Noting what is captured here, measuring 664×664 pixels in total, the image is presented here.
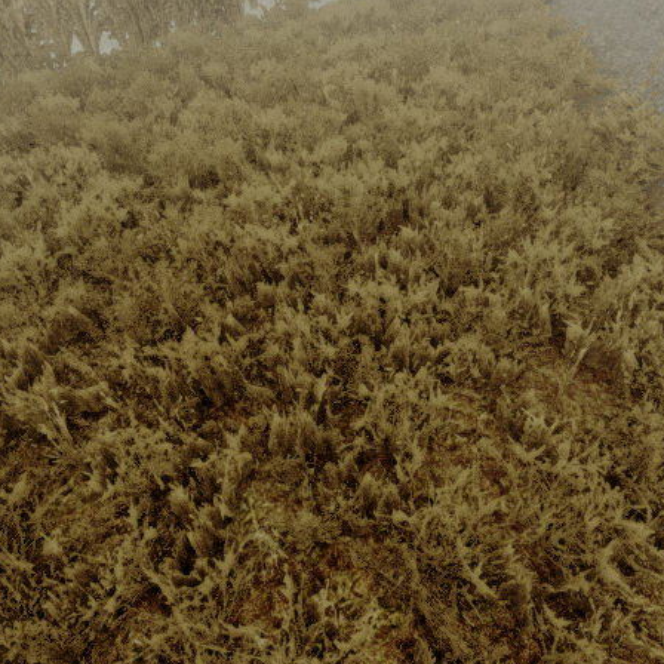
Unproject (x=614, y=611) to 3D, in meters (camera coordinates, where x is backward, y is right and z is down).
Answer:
(-2.39, 1.30, 1.27)

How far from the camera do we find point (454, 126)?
549 cm

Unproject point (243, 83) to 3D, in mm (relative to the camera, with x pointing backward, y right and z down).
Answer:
(-6720, -1333, -3741)

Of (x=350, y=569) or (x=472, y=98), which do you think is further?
(x=472, y=98)

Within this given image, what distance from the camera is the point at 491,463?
10.2 ft

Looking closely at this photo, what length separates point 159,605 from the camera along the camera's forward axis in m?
2.68

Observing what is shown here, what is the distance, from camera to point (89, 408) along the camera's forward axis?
346 cm

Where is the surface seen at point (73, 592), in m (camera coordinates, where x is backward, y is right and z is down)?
(-2.51, -1.31, 1.29)

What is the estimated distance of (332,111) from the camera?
570 cm

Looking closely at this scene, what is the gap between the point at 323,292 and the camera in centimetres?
387

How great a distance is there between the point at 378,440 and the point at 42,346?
9.00 feet

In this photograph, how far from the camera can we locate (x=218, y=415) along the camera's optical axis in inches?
135

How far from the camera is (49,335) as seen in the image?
3.82 metres

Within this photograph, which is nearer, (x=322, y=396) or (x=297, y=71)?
(x=322, y=396)

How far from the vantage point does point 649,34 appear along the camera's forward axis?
680 centimetres

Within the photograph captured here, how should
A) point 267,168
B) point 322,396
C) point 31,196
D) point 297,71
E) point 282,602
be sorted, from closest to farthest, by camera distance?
point 282,602, point 322,396, point 31,196, point 267,168, point 297,71

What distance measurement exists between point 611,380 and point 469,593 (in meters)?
1.82

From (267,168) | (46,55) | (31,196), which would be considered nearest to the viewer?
(31,196)

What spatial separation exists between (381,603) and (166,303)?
7.86 ft

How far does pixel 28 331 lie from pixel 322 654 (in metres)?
2.96

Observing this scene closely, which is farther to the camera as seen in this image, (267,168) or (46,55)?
(46,55)

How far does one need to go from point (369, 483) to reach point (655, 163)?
4.55 m

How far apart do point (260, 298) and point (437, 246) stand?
154cm
